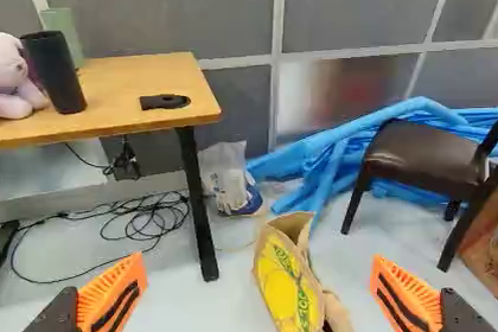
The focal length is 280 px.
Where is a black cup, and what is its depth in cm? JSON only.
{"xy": [48, 53], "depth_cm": 60.1}
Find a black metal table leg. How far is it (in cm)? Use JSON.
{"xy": [208, 262], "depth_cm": 118.4}
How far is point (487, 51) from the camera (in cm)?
164.7
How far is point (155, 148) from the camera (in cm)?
141.2
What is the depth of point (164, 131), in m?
1.362
